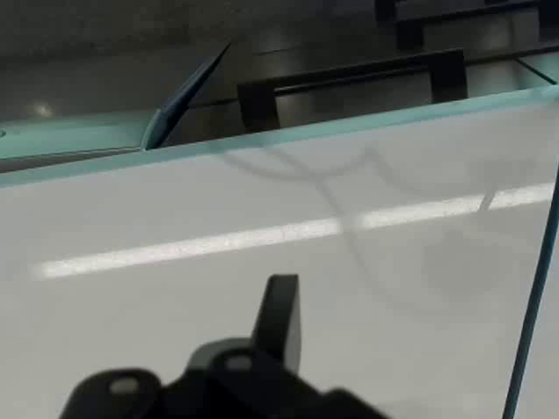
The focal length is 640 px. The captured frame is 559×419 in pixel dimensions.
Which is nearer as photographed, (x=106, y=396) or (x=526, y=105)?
(x=106, y=396)

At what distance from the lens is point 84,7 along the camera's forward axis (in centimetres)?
130.2

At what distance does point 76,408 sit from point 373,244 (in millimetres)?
354

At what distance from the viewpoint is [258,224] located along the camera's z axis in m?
0.449

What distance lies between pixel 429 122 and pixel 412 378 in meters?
0.203

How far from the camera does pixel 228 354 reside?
120mm

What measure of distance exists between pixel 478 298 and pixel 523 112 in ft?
0.458

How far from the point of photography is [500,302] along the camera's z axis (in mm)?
456

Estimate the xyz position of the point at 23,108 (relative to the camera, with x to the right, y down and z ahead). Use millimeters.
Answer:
(-510, -203, 1375)

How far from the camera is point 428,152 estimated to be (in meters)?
0.420

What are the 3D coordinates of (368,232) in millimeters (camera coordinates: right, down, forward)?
(62, 16, 445)

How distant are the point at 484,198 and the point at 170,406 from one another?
1.164 ft

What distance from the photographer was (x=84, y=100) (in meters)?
1.359

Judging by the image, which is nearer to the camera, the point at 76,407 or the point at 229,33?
the point at 76,407

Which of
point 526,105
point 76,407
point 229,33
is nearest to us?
point 76,407

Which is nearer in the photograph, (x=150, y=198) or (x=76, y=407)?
(x=76, y=407)

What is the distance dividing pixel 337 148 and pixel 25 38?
108.9 centimetres

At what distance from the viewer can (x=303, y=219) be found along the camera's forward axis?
0.444m

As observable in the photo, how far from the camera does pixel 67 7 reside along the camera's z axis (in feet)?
4.280

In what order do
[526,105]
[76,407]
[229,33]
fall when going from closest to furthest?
[76,407] → [526,105] → [229,33]

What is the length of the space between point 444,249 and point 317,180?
103mm

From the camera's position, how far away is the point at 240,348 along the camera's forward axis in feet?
0.396

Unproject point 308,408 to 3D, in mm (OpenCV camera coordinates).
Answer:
(4, 30, 97)
